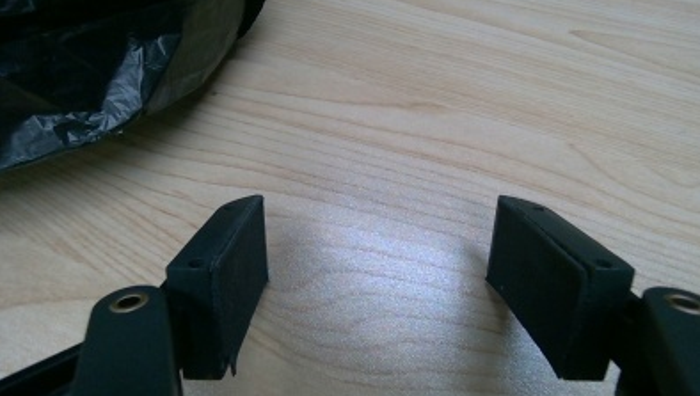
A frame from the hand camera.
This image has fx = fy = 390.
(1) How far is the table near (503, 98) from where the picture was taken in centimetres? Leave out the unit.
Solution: 14.7
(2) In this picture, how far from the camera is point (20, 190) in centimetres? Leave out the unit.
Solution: 12.4
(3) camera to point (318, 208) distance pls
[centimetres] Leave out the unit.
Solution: 12.3
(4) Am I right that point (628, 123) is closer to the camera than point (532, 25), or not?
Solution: yes
